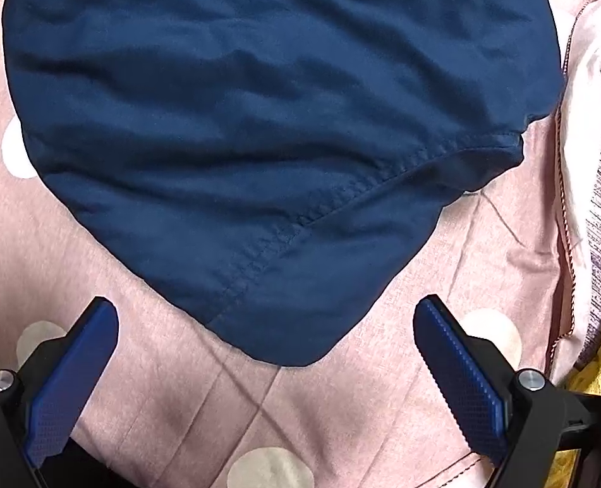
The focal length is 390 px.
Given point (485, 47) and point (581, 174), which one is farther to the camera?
point (581, 174)

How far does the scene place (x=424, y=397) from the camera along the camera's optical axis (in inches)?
10.22

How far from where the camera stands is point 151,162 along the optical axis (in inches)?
7.61

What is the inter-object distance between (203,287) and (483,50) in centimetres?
19.4

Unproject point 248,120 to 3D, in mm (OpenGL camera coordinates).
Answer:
(-25, 60, -183)

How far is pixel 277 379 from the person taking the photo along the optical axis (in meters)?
0.265

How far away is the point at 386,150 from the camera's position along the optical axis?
7.25 inches

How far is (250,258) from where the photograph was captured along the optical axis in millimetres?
212

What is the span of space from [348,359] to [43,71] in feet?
0.880

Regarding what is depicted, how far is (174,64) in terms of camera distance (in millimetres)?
170

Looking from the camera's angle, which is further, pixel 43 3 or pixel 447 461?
pixel 447 461

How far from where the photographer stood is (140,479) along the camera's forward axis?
0.844 feet

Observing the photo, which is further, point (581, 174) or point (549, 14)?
point (581, 174)

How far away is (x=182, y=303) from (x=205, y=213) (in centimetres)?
5.7

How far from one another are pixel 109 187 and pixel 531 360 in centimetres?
31.6

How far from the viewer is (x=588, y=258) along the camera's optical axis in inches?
8.93

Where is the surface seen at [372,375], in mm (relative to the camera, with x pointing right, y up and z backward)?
(52, -94, -264)

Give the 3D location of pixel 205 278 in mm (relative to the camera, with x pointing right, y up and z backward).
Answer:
(-52, -20, -213)

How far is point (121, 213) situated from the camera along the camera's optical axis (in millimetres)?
206

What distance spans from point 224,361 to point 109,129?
0.565ft

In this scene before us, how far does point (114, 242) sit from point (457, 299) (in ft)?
0.764
